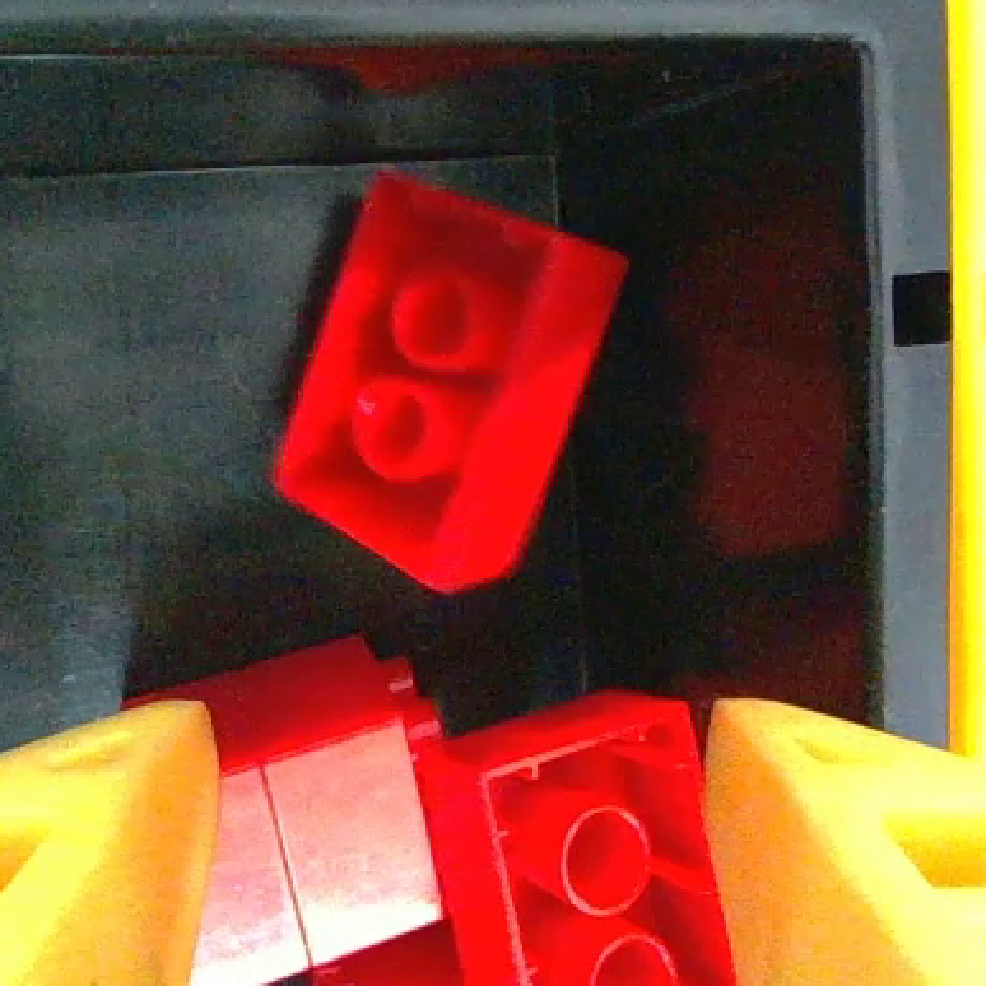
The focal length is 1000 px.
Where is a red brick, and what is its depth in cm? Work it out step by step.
Position in the image: (447, 378)
Edge pixels: (378, 556), (504, 212)
Apparent span = √((504 − 378)² + (556 − 212)²) = 366 px
Real span ≈ 5.2 cm
Distance = focal length × real span ÷ apparent span = 1000 × 5.2 ÷ 366 = 14.2 cm
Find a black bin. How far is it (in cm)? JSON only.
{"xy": [913, 146], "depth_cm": 9.3}
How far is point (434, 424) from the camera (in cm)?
13.9
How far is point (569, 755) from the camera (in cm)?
13.4
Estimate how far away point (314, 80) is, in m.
0.10
